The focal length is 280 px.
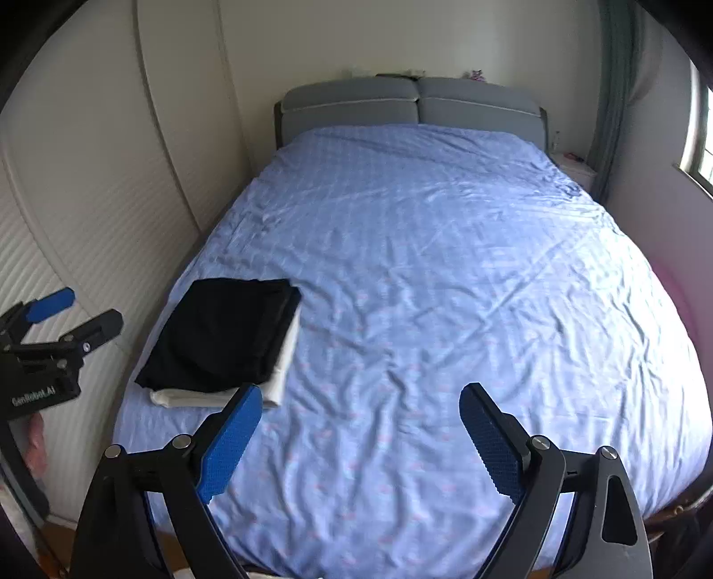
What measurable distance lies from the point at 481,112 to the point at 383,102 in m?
0.600

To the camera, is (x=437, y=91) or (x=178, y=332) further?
(x=437, y=91)

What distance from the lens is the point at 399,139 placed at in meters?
1.209

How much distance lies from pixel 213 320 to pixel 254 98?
199.1 cm

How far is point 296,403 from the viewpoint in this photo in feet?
1.477

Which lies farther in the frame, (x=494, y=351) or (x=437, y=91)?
(x=437, y=91)

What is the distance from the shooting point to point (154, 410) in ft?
1.477

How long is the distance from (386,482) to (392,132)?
1504mm

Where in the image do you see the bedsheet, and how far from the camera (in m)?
(424, 267), 0.627 m

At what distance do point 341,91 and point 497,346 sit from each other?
1.698m

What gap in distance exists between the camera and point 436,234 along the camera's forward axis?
707mm

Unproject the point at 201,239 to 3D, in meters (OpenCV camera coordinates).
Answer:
(-1.000, -0.417, 1.493)

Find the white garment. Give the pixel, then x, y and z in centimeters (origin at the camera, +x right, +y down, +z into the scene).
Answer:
(281,370), at (-13.8, 11.3, 46.1)

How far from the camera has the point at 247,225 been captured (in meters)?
0.868

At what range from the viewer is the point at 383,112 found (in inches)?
53.62

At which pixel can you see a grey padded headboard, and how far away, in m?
(415, 105), 1.334 m

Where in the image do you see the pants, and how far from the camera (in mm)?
(223,334), 461 mm

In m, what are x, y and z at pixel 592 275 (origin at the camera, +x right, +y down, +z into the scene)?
(0.681, -0.091, 0.589)

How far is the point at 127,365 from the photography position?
36.18 inches

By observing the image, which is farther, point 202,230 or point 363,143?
point 202,230

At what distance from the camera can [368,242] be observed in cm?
70.8
